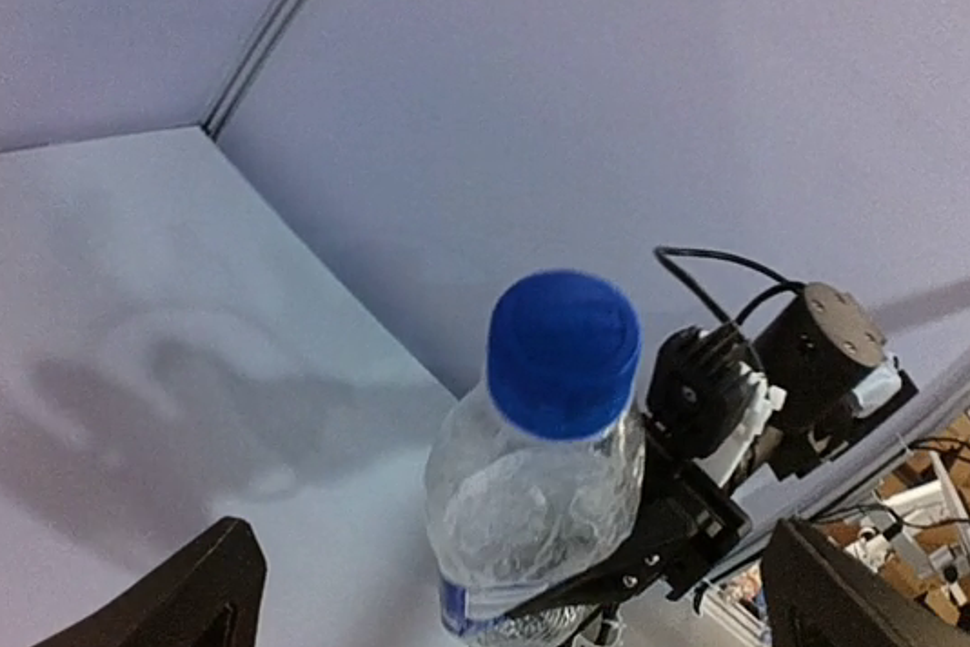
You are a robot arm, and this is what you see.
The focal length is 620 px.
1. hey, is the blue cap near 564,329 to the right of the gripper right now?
Yes
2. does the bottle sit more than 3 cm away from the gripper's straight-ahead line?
No
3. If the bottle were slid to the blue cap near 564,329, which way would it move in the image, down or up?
up
